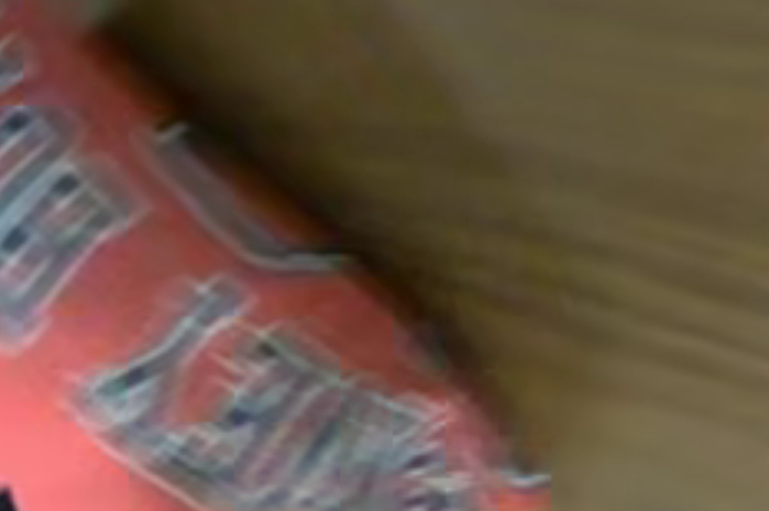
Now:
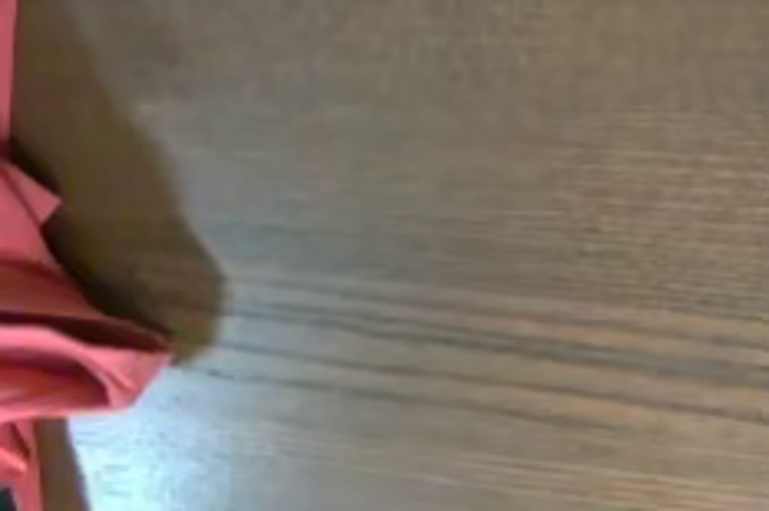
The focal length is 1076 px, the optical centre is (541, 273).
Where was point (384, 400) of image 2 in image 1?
out of view
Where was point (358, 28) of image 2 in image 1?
out of view
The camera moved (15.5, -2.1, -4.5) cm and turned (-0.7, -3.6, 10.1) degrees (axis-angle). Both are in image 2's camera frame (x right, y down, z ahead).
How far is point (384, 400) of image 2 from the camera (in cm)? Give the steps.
Match in image 1: out of view, so can't triangulate
Depth by eye: about 32.0 cm
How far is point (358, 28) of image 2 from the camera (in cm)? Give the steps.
Match in image 1: out of view, so can't triangulate
Depth by eye: about 29.0 cm
